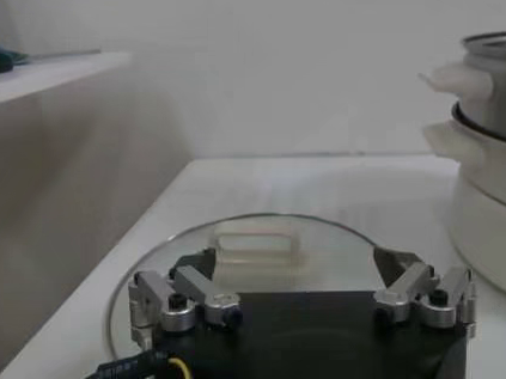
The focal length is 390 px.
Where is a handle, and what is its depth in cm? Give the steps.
Pixel: (458, 80)
Opposite edges: (432, 72), (492, 89)
Size in the image = √((492 - 432)² + (89 - 72)²) = 62 px
Real size ≈ 5.6 cm
Depth = focal length · real size / size in the image = 390 · 5.6 / 62 = 35.2 cm
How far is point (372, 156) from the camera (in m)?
0.704
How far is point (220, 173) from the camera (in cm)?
67.1
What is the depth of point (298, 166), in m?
0.685
